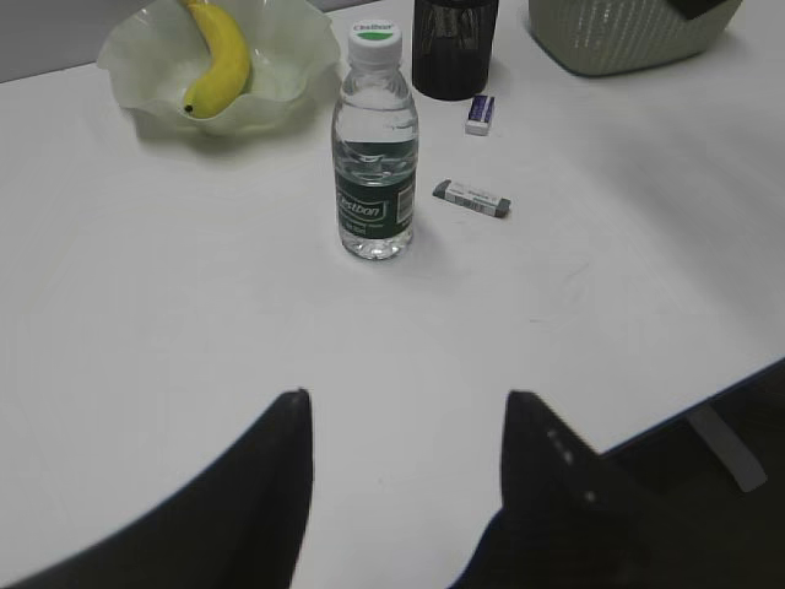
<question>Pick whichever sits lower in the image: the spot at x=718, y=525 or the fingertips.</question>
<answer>the spot at x=718, y=525</answer>
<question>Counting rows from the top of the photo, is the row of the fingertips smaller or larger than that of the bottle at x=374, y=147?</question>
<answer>larger</answer>
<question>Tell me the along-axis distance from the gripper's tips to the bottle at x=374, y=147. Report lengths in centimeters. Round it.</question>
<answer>28 cm</answer>
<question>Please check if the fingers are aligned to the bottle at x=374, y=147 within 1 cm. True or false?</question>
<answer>false</answer>
